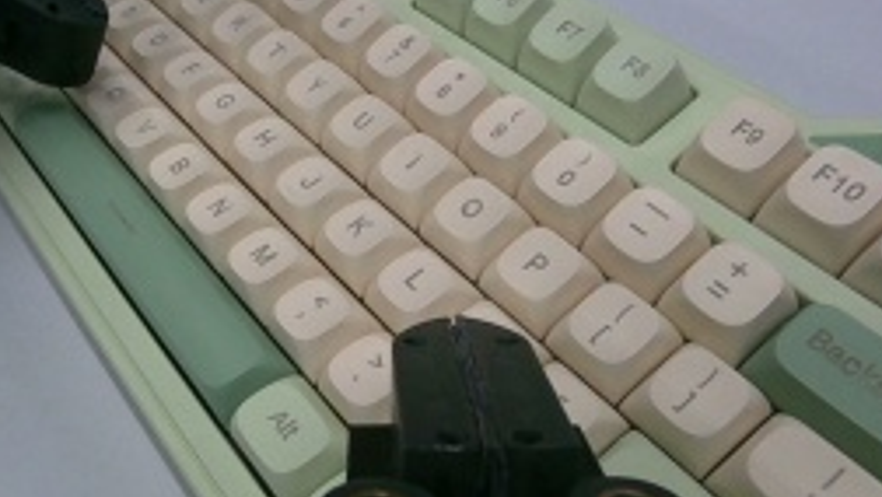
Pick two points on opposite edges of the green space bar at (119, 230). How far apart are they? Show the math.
True size ≈ 1.7 cm
Opposite edges: (95, 250), (152, 204)
Apparent size = √((152 - 95)² + (250 - 204)²) = 73 px
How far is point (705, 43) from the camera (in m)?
0.212
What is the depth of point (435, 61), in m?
0.178
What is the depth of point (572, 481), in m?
0.073
